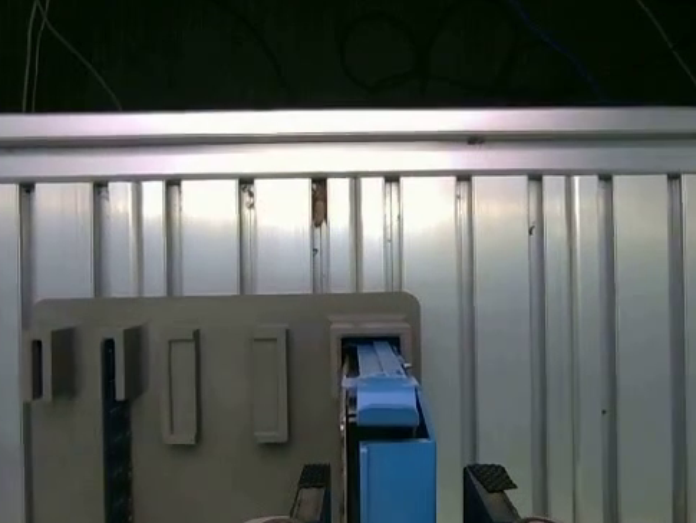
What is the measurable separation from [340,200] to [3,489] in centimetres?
24.3

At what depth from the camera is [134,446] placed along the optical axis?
0.303 m

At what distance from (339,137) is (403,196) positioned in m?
0.048

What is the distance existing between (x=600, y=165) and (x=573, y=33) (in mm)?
966

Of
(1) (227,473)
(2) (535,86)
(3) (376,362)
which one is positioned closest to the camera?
(3) (376,362)

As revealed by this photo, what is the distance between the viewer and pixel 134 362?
0.960ft

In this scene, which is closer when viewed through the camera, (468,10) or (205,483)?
(205,483)

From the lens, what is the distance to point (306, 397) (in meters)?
0.301

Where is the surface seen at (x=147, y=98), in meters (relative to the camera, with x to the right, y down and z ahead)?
(-0.398, -0.323, 1.141)

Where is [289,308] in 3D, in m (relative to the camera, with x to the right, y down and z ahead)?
(-0.031, 0.025, 0.303)

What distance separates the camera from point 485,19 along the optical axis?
3.712ft

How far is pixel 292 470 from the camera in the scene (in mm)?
302

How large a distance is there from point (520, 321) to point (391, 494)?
0.184 meters

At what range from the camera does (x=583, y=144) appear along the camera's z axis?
12.36 inches

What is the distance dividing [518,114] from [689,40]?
1.083m

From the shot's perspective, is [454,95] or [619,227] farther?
[454,95]

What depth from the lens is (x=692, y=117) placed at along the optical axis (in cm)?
31.1

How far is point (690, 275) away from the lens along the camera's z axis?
0.314m

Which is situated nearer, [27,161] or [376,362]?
[376,362]

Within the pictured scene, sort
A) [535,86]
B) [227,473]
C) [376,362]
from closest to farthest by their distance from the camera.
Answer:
1. [376,362]
2. [227,473]
3. [535,86]

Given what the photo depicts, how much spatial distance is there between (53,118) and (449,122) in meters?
0.216

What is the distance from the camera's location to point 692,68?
1134mm

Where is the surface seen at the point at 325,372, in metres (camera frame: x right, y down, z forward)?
(-0.012, 0.059, 0.303)
